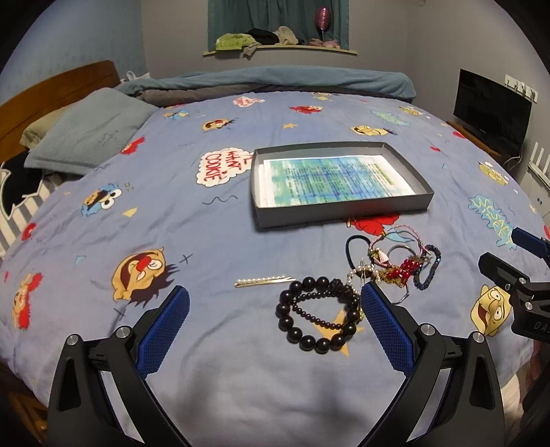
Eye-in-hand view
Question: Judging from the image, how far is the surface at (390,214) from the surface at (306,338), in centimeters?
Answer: 23.0 cm

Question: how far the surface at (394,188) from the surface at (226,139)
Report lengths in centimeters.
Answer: 43.7 cm

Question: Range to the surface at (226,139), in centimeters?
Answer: 53.6 cm

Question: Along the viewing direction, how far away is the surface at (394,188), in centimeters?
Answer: 34.3 cm

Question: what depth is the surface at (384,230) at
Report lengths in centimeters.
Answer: 27.4 cm

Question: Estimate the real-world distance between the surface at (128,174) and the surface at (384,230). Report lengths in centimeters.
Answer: 56.0 cm

